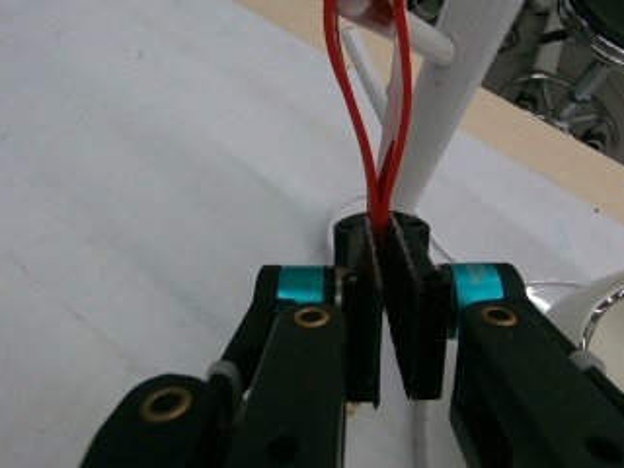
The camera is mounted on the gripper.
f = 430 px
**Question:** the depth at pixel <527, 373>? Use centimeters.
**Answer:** 5.6 cm from the camera.

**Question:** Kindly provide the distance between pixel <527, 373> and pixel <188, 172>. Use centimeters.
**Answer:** They're about 22.9 cm apart.

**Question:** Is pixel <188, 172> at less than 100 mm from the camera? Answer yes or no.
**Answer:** No

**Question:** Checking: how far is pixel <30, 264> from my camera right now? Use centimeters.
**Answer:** Looks like 21.8 cm.

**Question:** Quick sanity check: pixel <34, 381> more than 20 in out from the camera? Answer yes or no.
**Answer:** No

